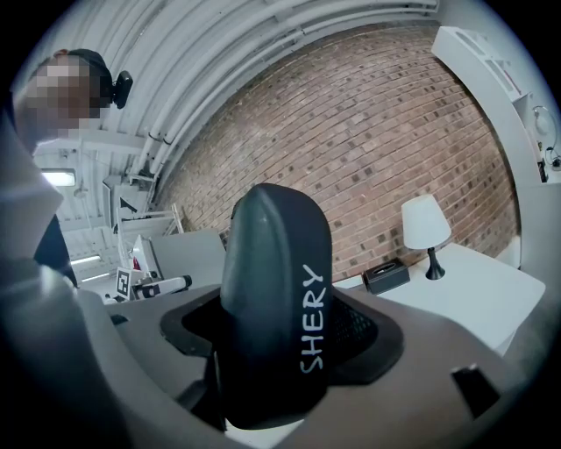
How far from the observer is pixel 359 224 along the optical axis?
2.177ft

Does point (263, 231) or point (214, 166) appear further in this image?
point (214, 166)

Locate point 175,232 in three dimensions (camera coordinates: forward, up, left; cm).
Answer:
(140.9, -13.1, 131.4)

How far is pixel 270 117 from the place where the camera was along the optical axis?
80.4 cm

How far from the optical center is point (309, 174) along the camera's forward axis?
2.448 feet

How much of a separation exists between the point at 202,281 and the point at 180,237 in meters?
0.310

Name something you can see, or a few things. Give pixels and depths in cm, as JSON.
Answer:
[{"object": "dark case", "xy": [273, 264], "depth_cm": 6.7}]

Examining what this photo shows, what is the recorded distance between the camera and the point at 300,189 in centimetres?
77.8

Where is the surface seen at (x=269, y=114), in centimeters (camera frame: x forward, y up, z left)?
(80.4, 78.9, 7.6)

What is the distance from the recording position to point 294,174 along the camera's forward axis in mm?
784

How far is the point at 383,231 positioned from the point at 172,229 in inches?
80.01

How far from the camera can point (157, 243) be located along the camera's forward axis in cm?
57.5

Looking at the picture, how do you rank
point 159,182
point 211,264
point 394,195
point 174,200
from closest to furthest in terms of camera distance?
point 394,195
point 211,264
point 174,200
point 159,182

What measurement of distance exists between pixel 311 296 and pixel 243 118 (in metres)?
1.254

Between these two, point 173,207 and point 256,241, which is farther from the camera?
point 173,207

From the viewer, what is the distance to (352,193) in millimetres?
663

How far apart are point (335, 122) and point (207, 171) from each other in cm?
110.9

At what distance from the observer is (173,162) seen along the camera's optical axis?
1.359 m
